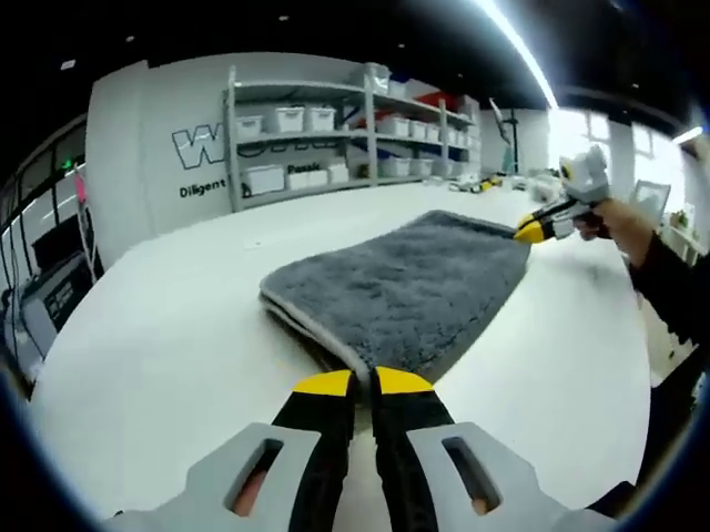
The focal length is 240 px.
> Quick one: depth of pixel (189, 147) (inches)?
around 66.9in
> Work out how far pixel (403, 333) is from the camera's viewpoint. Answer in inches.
around 6.0in
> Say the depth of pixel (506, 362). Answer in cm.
around 13.4cm
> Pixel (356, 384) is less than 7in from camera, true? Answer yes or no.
yes
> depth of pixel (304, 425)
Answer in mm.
around 63mm
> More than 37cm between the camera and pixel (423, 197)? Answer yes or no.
yes
